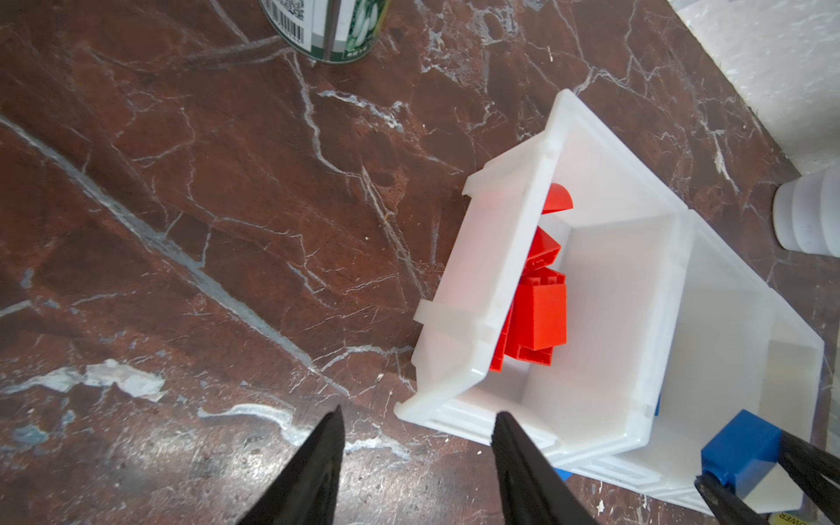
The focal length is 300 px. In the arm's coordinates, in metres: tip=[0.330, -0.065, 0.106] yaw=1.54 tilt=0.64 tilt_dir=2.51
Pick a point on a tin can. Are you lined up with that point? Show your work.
Tin can: at (330, 29)
Going straight down, the gripper lands at: (353, 356)
Error right in the picture ≈ -0.019 m
Error up in the picture ≈ 0.169 m
Picture right, in the arm's axes = (cos(yaw), sin(yaw)) = (cos(1.54), sin(1.54)) = (0.031, 1.000)
Picture up, in the arm's axes = (-sin(yaw), cos(yaw)) = (-1.000, 0.031)
Move = error right × picture right + error up × picture up = -0.019 × (0.031, 1.000) + 0.169 × (-1.000, 0.031) = (-0.170, -0.014) m
Goal = tip + move = (0.330, -0.065) + (-0.170, -0.014) = (0.160, -0.079) m
Length of the move = √((-0.170)² + (-0.014)²) = 0.171 m
Lined up (within 0.02 m)? 0.171 ≥ 0.02, so no
